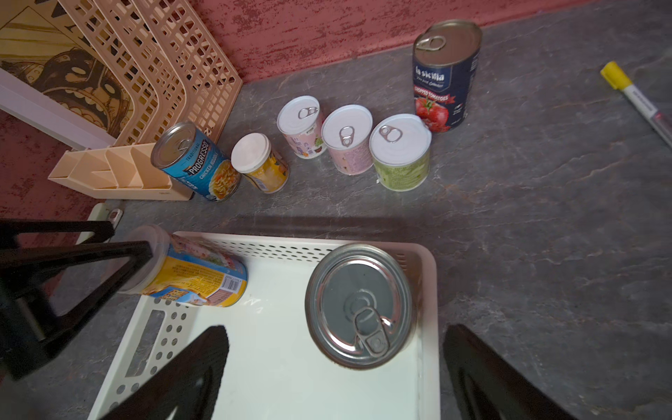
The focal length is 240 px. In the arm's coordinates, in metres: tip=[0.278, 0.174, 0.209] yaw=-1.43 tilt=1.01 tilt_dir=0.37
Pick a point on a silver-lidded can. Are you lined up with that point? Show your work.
Silver-lidded can: at (360, 309)
Where the gripper would land, going straight down: (375, 343)
Offset right in the picture ≈ -0.010 m
Offset up in the picture ≈ 0.022 m
Picture right, in the arm's axes = (cos(yaw), sin(yaw)) = (cos(-1.43), sin(-1.43)) = (0.140, -0.990)
Picture up, in the arm's axes = (-sin(yaw), cos(yaw)) = (0.990, 0.140)
Move = offset right · picture right + offset up · picture up = -0.010 · (0.140, -0.990) + 0.022 · (0.990, 0.140) = (0.020, 0.013) m
Goal = tip + move = (0.278, 0.174) + (0.020, 0.013) = (0.298, 0.187) m
Distance to move = √(0.020² + 0.013²) = 0.024 m
Lined up (within 0.02 m)? 0.024 ≥ 0.02, so no
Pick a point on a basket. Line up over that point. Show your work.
Basket: at (281, 381)
Where the gripper would land, going straight down: (375, 343)
Offset right in the picture ≈ -0.135 m
Offset up in the picture ≈ -0.035 m
Picture right, in the arm's axes = (cos(yaw), sin(yaw)) = (cos(-1.43), sin(-1.43)) = (0.140, -0.990)
Picture up, in the arm's axes = (-sin(yaw), cos(yaw)) = (0.990, 0.140)
Move = offset right · picture right + offset up · picture up = -0.135 · (0.140, -0.990) + (-0.035) · (0.990, 0.140) = (-0.054, 0.129) m
Goal = tip + move = (0.278, 0.174) + (-0.054, 0.129) = (0.224, 0.303) m
Distance to move = √((-0.054)² + 0.129²) = 0.140 m
Lined up to begin with (within 0.02 m)? 0.140 ≥ 0.02, so no
